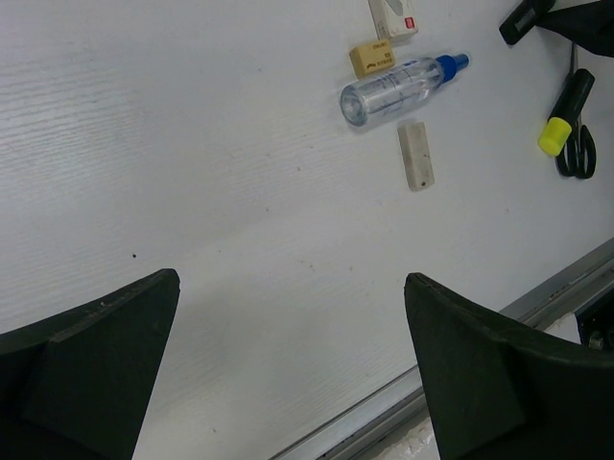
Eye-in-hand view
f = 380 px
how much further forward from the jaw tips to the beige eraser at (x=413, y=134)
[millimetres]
181

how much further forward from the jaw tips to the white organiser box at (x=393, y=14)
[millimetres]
241

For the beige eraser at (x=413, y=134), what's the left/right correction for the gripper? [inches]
right by 3.8

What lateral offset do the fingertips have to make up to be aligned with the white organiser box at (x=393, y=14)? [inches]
right by 3.0

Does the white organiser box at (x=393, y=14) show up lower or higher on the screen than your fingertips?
higher

